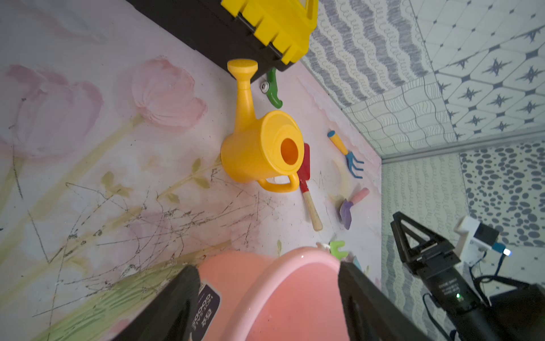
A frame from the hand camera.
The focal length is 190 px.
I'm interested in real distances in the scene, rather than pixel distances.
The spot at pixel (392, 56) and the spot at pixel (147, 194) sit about 66.3cm from each other.
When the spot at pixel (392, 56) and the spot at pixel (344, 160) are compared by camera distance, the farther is the spot at pixel (344, 160).
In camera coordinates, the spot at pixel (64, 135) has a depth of 22.1cm.
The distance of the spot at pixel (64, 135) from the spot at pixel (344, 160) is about 66.6cm.
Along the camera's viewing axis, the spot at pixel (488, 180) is 66.5cm out.
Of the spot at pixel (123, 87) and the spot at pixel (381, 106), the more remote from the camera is the spot at pixel (381, 106).
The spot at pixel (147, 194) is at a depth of 26.6cm.
